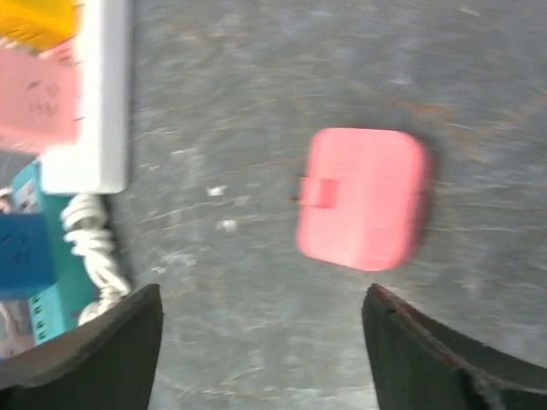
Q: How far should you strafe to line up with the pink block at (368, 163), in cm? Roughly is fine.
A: I'd say 5 centimeters to the right.
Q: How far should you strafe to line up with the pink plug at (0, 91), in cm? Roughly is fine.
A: I'd say 17 centimeters to the left.
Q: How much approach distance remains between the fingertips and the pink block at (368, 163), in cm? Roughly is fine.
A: Roughly 7 centimeters ahead of the tips.
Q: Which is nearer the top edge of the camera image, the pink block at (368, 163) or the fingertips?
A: The pink block at (368, 163) is nearer the top of the camera image than the fingertips.
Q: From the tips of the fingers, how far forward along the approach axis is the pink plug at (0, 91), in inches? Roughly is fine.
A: Roughly 7 inches ahead of the tips.
